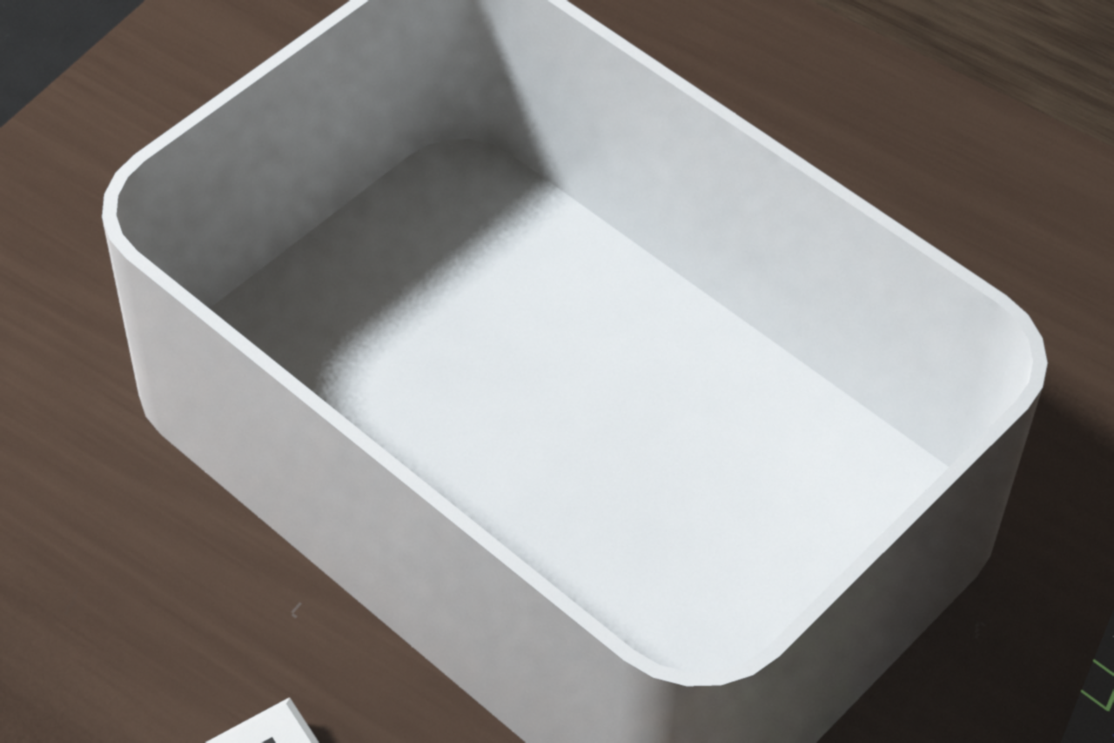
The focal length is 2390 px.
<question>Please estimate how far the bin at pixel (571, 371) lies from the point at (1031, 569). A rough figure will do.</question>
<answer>Somewhere around 13 cm.</answer>
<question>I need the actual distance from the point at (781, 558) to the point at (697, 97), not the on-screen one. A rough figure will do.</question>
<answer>Roughly 12 cm in a straight line.</answer>
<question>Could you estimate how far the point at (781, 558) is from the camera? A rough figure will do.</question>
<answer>Roughly 61 cm from the viewpoint.</answer>
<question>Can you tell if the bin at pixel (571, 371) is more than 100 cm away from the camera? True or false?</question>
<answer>false</answer>
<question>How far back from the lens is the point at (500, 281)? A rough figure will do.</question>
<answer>Estimated at 66 cm.</answer>
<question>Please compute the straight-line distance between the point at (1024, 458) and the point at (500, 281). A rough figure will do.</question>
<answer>Just about 15 cm.</answer>
